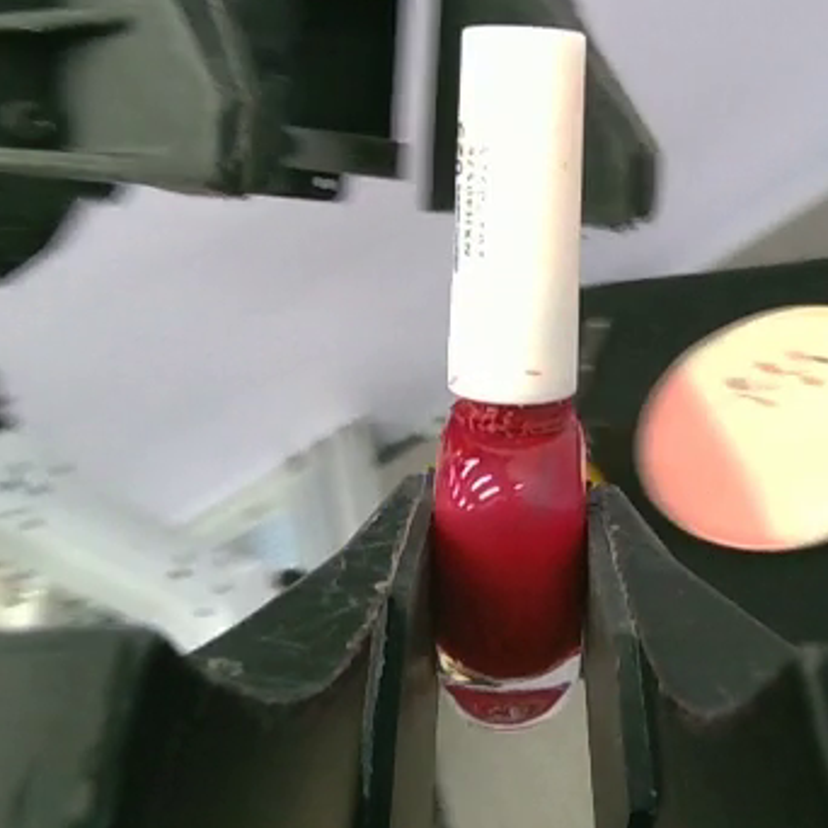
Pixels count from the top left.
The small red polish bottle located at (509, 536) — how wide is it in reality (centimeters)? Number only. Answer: 1.6
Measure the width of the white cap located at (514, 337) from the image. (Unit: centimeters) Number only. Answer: 1.5
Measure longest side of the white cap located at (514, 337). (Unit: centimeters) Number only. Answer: 4.3
